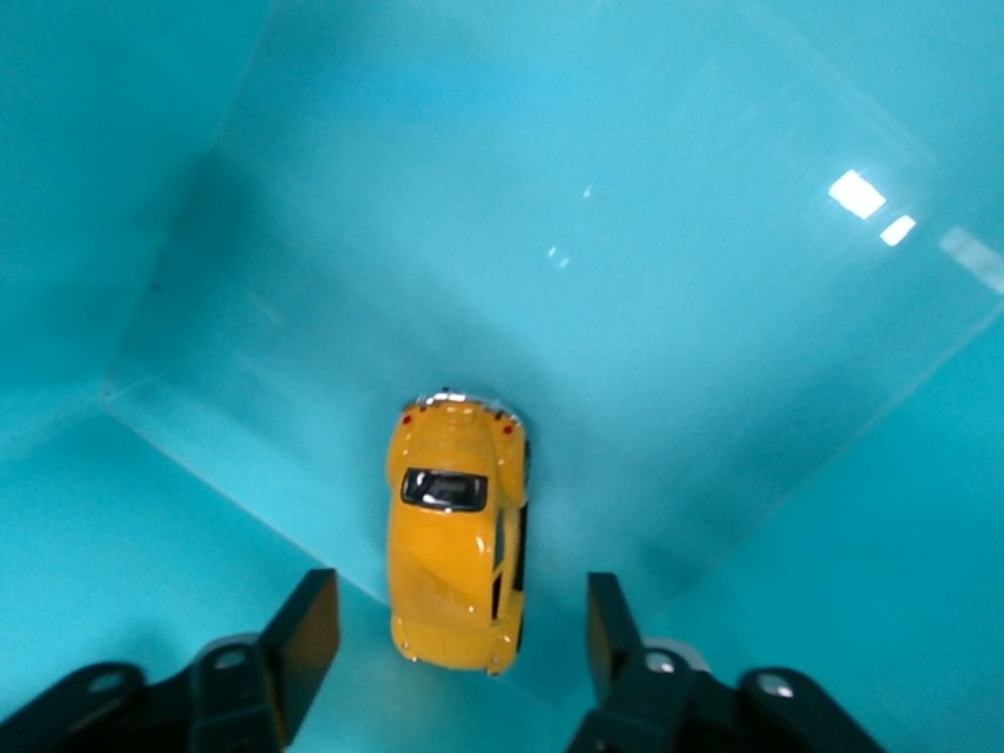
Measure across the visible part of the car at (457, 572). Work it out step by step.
Actual span: about 10.0 cm
Edge pixels: (457, 394), (457, 669)
Span in the image = 669 - 394 = 275 px
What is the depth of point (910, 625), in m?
0.146
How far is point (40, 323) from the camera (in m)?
0.181
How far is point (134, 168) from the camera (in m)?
0.176
